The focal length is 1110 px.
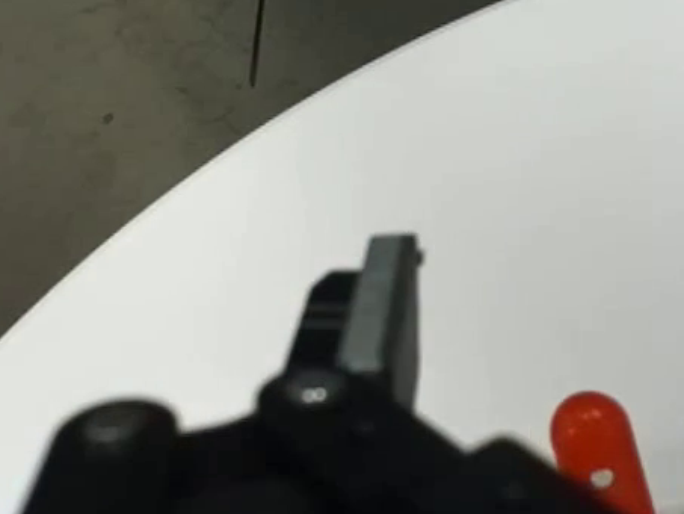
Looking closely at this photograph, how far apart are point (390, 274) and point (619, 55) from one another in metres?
0.22

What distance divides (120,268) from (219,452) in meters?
0.26

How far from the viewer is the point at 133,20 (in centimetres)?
125.2

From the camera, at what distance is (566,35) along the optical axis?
342 mm

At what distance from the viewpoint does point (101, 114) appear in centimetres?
124.8

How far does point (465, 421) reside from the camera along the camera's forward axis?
33.6 cm

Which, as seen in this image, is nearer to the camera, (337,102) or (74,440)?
(74,440)

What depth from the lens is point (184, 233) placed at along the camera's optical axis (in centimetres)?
36.8

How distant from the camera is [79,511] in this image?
101 mm

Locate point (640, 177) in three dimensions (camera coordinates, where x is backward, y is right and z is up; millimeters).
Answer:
(-330, 91, 24)

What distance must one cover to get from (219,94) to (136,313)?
86.8 cm

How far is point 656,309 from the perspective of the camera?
0.32m

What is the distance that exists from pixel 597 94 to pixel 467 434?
111mm

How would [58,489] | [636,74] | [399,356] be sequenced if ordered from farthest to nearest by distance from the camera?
1. [636,74]
2. [399,356]
3. [58,489]

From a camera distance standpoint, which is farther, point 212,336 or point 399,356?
point 212,336

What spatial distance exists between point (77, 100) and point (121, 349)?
937 millimetres

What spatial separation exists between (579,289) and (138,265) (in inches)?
5.58

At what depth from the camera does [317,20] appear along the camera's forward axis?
46.87 inches

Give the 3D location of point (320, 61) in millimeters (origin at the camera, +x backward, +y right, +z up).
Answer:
(-1185, -22, 209)

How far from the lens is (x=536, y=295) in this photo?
0.34m

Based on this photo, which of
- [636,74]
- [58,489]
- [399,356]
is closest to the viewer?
[58,489]

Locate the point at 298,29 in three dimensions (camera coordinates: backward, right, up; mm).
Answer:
(-1196, -46, 246)

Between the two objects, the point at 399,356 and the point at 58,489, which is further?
the point at 399,356
